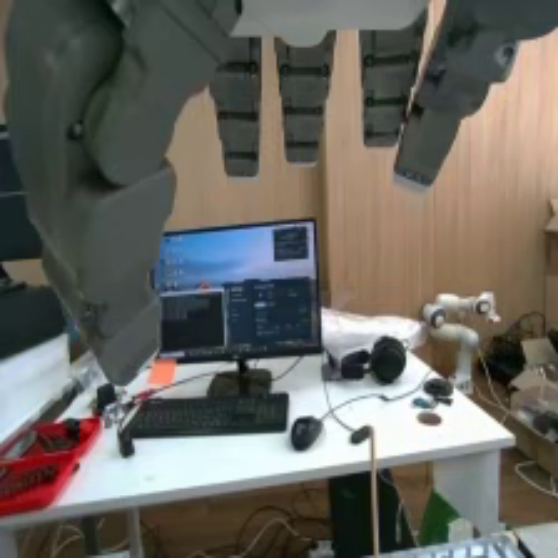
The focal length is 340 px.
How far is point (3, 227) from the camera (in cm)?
109.6
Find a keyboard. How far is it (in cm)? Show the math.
Location: (255, 414)
Endpoints: (132, 419), (287, 413)
Apparent size = √((287 − 132)² + (419 − 413)²) = 155 px
Real size ≈ 43.6 cm
Distance = focal length × real size / apparent size = 340 × 43.6 / 155 = 95.6 cm
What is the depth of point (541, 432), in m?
1.899
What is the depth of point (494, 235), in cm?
285.8
